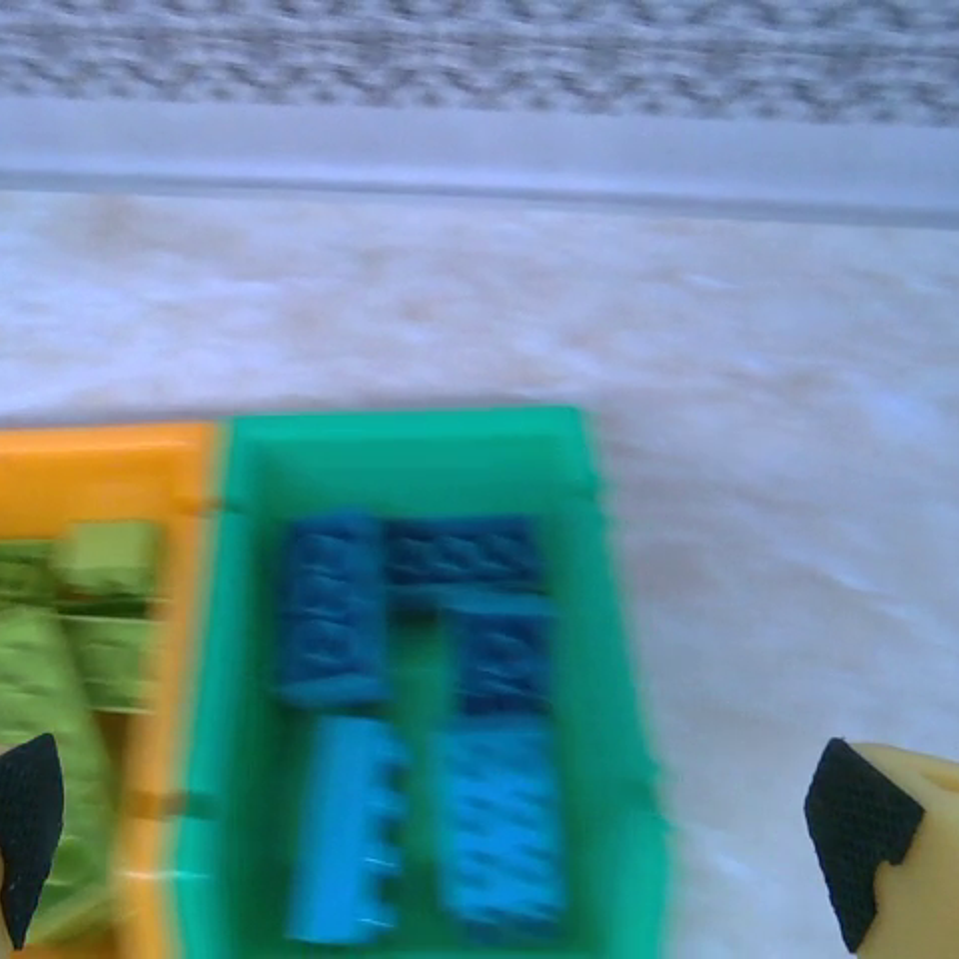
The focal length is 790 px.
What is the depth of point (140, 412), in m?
0.366
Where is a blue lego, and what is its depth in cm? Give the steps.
Position in the image: (502, 828)
Edges: (442, 830), (560, 830)
Apparent size = 560 - 442 = 118 px
True size: about 3.4 cm
Depth = focal length * true size / apparent size = 790 * 3.4 / 118 = 22.8 cm
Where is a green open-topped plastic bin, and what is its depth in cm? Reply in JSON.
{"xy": [458, 460], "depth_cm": 26.5}
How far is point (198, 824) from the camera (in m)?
0.197
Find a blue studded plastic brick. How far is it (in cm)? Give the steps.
Position in the image: (352, 814)
Edges: (301, 826), (392, 837)
Apparent size = sqrt((392 - 301)^2 + (837 - 826)^2) = 92 px
True size: about 2.8 cm
Depth = focal length * true size / apparent size = 790 * 2.8 / 92 = 24.0 cm
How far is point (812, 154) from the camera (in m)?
0.425
